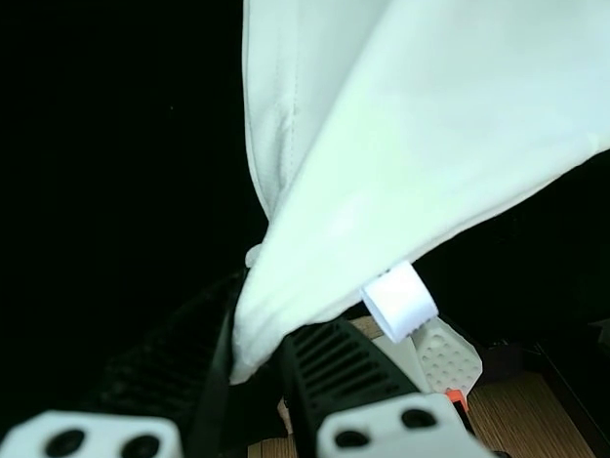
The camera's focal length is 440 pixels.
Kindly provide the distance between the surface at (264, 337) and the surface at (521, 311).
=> about 22.1 cm
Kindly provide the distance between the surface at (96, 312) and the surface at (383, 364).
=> about 21.2 cm
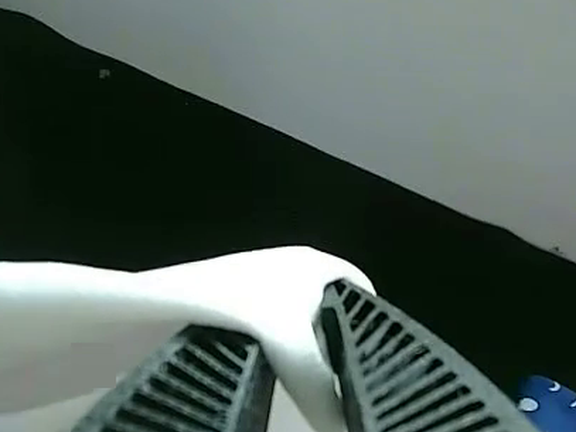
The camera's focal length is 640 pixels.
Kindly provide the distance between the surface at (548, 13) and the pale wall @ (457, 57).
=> about 6.7 cm
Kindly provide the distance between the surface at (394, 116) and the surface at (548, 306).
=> about 18.7 cm
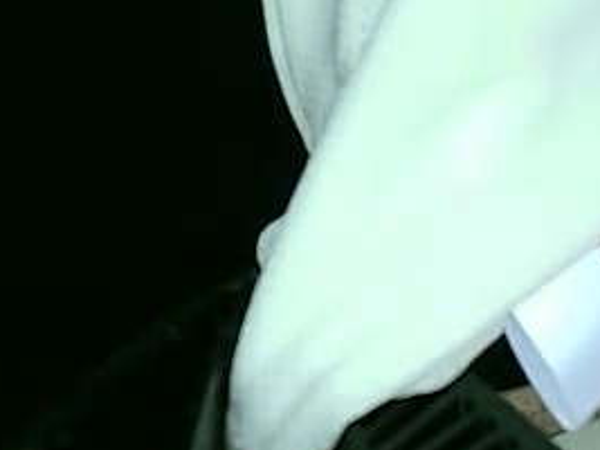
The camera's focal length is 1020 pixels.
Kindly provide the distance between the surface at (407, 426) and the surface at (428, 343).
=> about 1.1 cm
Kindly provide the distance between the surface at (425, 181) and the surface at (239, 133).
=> about 11.5 cm
